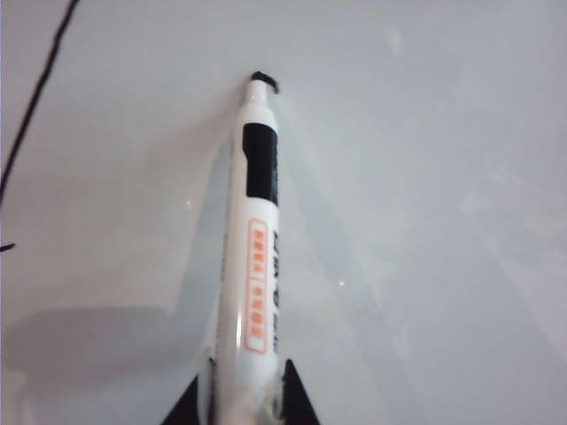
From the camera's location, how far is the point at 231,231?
4.19 inches

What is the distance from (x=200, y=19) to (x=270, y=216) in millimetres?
84

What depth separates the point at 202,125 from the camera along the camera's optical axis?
16.1cm

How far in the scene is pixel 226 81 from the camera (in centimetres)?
15.4

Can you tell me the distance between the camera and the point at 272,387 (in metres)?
0.086

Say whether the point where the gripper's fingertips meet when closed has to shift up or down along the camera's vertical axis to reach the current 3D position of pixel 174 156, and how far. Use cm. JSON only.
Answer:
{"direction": "up", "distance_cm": 6.0}

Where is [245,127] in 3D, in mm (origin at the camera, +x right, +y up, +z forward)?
(-13, 26, 124)

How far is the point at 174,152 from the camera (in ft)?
0.546

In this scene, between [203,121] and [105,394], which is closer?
[203,121]

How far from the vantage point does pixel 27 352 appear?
0.220 metres

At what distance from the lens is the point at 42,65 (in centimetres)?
16.1

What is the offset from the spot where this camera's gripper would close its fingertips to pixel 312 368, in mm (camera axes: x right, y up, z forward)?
(21, -41, 104)

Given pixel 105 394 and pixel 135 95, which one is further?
pixel 105 394

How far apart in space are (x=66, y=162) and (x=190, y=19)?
83 millimetres

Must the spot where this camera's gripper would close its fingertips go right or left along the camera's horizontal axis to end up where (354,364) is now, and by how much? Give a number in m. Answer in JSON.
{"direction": "right", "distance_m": 0.041}

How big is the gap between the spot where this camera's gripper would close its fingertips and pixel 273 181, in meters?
0.051

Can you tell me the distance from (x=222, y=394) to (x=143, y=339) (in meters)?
0.136

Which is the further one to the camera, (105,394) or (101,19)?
(105,394)

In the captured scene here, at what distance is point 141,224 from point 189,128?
0.051 m

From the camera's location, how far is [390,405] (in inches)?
7.94

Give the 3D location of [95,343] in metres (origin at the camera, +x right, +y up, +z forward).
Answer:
(-0.100, -0.069, 0.210)

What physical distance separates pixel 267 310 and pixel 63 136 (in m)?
0.130

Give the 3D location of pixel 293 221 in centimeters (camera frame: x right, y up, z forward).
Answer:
(0.2, -0.5, 17.7)

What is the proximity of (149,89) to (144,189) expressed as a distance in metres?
0.042

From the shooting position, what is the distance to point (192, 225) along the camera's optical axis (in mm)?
178
